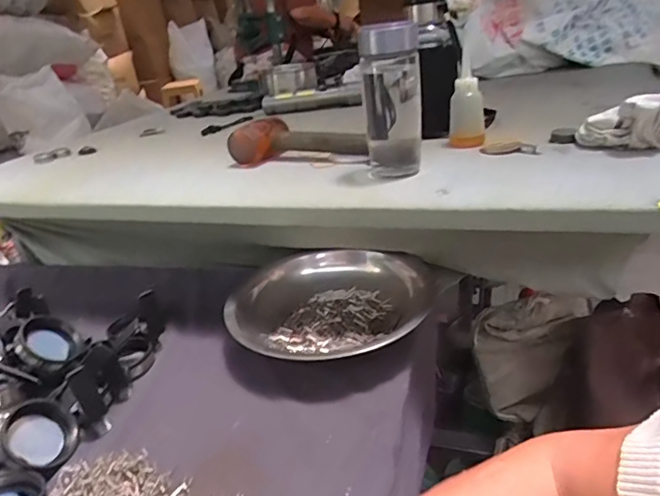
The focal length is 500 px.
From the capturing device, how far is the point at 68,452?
0.499 meters

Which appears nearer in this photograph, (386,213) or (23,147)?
(386,213)

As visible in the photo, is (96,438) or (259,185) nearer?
(96,438)

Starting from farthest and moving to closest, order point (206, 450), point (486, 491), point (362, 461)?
point (206, 450) → point (362, 461) → point (486, 491)

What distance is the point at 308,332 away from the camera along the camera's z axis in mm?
636

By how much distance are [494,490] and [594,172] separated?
15.02 inches

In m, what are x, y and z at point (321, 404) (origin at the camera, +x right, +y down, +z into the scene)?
(-0.009, 0.166, 0.530)

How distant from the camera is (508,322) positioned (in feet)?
2.435

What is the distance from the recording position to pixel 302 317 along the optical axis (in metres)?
0.668

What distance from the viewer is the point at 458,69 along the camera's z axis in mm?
695

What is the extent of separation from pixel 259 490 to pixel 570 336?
0.525 meters

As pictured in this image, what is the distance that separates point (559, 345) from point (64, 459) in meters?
0.667

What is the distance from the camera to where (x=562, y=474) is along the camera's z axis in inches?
12.05

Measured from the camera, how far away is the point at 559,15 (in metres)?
1.040

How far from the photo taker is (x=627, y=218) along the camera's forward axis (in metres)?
0.454

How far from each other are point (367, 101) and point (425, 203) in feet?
0.479

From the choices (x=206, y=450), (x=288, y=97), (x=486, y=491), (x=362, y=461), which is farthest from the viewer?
(x=288, y=97)

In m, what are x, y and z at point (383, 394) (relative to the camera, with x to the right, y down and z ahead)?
(0.057, 0.156, 0.531)

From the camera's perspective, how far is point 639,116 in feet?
1.822

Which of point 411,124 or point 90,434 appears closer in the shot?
point 90,434

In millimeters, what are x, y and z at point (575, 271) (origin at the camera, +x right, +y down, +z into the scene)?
(312, 30, 630)

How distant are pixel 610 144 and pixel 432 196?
0.815 feet

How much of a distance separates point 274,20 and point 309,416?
1.152 meters
